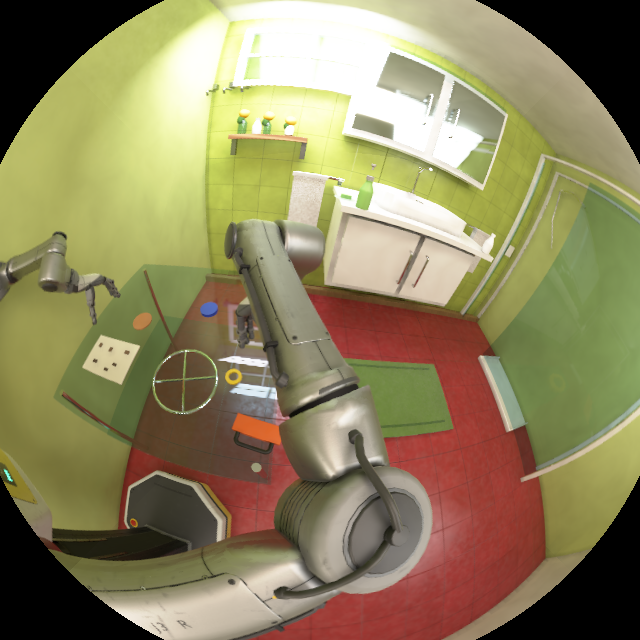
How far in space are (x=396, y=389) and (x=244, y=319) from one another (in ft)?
4.77

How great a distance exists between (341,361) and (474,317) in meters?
3.15

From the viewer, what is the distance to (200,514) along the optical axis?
22.48 inches

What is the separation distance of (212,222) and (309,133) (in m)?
1.21

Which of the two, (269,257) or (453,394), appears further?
(453,394)

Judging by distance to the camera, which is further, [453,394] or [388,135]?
[453,394]

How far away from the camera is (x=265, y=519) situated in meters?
0.79

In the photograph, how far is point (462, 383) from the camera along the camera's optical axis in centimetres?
171.0

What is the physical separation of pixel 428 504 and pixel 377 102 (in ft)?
6.05

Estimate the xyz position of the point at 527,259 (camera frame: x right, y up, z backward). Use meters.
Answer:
(2.496, 0.728, -1.640)

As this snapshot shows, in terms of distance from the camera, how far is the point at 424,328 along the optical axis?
85.63 inches

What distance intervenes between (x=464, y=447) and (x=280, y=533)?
187.0 cm

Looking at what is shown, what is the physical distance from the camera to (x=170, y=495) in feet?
1.92

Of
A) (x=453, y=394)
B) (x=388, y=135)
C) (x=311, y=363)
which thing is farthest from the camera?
(x=453, y=394)

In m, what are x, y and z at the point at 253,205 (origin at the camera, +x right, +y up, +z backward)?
(-0.598, 1.029, -1.676)

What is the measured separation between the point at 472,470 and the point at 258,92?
11.185 feet

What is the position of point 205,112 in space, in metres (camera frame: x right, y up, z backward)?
(-0.913, 1.655, -0.949)

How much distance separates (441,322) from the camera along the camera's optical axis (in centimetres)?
232.5

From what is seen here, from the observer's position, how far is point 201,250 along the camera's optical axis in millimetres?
1793

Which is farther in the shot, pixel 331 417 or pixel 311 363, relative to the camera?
pixel 311 363

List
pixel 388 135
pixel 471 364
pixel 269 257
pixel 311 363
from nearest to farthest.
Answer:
pixel 311 363 < pixel 269 257 < pixel 388 135 < pixel 471 364

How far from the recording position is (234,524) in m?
0.72

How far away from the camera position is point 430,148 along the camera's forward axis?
3.640 feet
